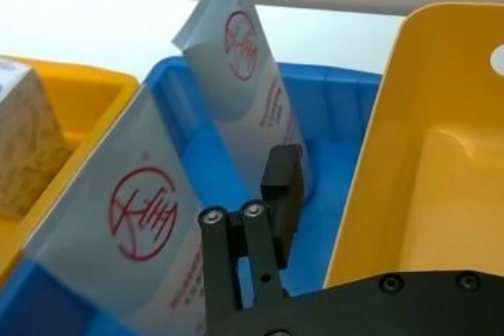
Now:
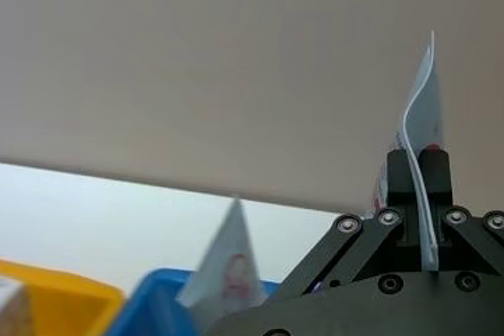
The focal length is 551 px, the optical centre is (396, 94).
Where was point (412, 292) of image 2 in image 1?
on the gripper
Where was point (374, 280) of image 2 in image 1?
on the gripper
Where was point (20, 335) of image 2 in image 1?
[40, 120]
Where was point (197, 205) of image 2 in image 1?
hidden
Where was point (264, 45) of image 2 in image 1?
out of view
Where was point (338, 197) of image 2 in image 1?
out of view
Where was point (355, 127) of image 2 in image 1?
out of view
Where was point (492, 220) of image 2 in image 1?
on the gripper
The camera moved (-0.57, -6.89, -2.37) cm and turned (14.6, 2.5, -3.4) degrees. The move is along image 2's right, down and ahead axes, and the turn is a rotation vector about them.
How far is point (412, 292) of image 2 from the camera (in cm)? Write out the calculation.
Match in image 1: it moves with the camera, so can't triangulate
Depth by eye ≈ 11.9 cm
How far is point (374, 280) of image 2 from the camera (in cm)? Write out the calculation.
Match in image 1: it moves with the camera, so can't triangulate
Depth by eye ≈ 12.3 cm
